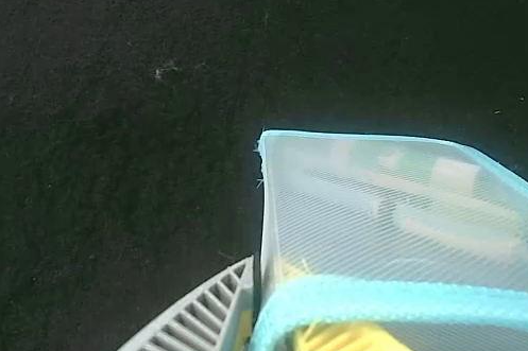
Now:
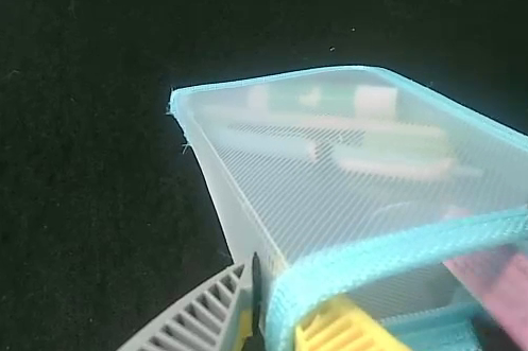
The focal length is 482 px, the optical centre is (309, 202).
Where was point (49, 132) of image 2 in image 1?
[221, 123]
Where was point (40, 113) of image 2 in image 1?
[217, 105]
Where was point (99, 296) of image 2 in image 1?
hidden
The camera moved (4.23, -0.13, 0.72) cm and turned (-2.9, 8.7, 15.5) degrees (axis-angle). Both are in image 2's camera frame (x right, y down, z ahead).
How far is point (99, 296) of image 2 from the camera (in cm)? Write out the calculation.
Same point in image 1: hidden, so can't triangulate
Estimated depth ≈ 27.5 cm
